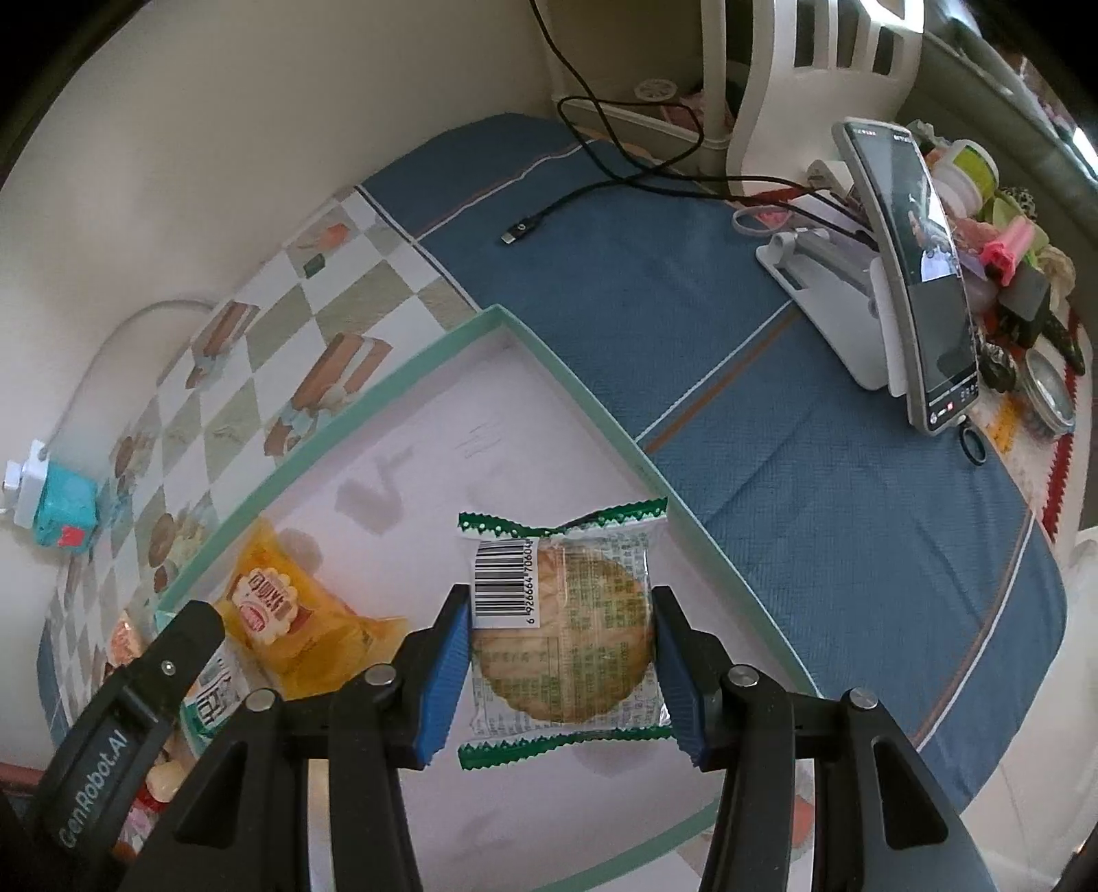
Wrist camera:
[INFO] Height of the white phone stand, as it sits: 0.053 metres
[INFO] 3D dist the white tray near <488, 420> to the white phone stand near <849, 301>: 0.218 metres
